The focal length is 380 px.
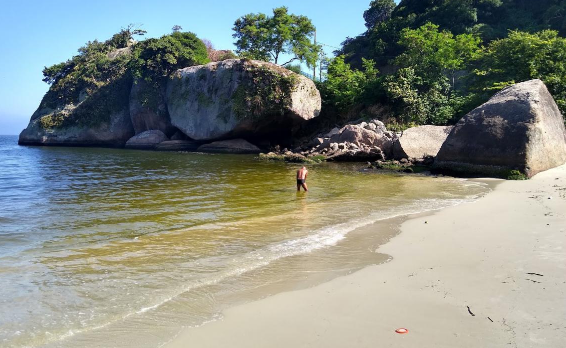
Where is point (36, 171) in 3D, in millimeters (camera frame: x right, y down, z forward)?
(-11839, -110, 18020)

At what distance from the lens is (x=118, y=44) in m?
46.6

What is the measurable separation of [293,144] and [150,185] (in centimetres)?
2106

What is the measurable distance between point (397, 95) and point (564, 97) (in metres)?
10.7

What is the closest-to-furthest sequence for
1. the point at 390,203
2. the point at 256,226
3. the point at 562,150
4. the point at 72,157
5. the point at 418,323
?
the point at 418,323, the point at 256,226, the point at 390,203, the point at 562,150, the point at 72,157

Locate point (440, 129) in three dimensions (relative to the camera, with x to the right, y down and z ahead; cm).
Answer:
(884, -248, 2158)

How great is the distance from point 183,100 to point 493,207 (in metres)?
31.0

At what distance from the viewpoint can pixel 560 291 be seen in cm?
425

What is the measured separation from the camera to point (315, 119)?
118 ft

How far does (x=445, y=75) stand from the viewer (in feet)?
118

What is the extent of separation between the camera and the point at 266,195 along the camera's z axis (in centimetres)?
1235

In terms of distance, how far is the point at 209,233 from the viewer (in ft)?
25.3

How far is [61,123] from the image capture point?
4131 cm

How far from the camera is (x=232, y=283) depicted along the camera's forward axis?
5.07 metres

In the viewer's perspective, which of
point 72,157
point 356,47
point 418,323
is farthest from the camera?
point 356,47

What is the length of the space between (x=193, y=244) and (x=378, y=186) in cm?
881

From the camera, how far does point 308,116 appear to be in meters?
31.8

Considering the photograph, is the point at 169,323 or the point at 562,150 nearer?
the point at 169,323

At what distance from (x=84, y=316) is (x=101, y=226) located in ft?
14.4

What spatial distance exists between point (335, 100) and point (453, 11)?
17.2 metres

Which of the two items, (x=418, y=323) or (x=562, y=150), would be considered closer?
(x=418, y=323)

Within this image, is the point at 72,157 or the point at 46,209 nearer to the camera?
the point at 46,209

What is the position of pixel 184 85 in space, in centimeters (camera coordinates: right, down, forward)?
(-936, -846, 3586)
